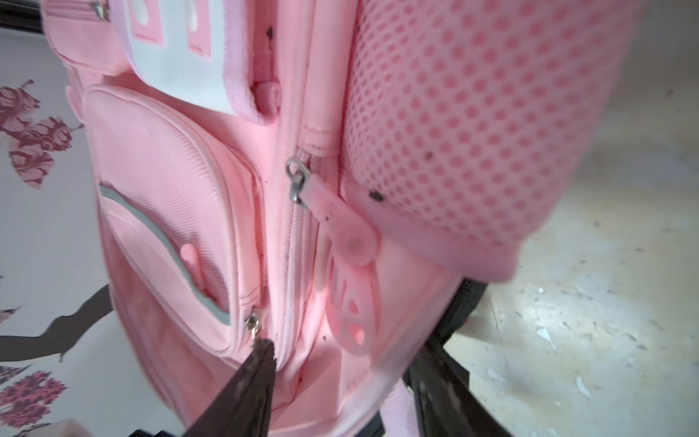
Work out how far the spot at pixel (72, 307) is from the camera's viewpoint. 48.2 cm
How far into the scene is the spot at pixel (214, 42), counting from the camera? 8.1 cm
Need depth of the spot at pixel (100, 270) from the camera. 51.2 cm
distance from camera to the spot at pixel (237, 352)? 15.4 cm
